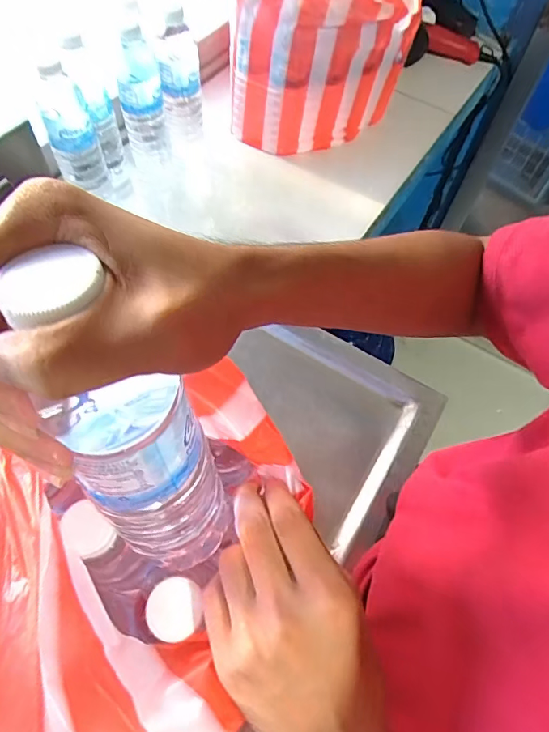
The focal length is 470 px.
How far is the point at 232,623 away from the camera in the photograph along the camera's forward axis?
22.4cm

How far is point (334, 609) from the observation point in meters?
0.208

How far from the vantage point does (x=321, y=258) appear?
0.225 m

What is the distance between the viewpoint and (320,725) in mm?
210

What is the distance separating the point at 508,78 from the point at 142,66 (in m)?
0.774

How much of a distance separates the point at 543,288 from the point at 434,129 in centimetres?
73.3

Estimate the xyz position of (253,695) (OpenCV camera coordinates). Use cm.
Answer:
(-1.0, 14.9, 21.5)

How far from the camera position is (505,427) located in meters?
0.517

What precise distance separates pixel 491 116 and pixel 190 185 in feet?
2.515

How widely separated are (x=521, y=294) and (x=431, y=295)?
0.176 ft

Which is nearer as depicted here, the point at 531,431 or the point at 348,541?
the point at 531,431

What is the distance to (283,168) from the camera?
77.4 cm

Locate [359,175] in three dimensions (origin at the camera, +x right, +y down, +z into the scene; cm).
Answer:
(15.7, -35.3, 87.6)

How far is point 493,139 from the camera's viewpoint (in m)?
1.187

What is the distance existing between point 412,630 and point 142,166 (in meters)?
0.717

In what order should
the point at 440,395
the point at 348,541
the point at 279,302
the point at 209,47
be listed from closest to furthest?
the point at 279,302 → the point at 348,541 → the point at 440,395 → the point at 209,47

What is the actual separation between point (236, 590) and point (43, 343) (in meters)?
0.161

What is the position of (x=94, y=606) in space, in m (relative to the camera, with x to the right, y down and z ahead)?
(-0.093, 0.125, 0.246)

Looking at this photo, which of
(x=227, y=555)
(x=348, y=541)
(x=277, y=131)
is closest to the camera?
(x=227, y=555)

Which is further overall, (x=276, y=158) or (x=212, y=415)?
(x=276, y=158)

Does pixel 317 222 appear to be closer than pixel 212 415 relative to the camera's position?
No

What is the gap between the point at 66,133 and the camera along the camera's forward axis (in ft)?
1.922

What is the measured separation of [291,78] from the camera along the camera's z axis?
680mm
